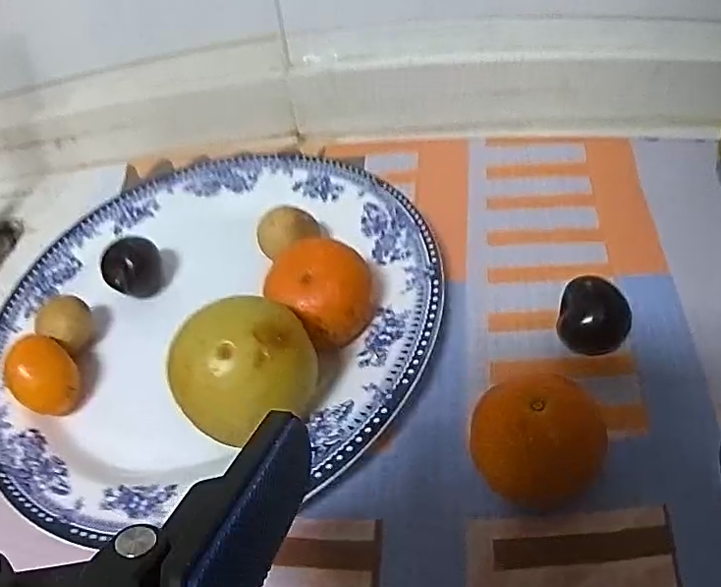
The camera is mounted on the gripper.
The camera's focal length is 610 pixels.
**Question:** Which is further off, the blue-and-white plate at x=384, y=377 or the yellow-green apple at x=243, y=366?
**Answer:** the blue-and-white plate

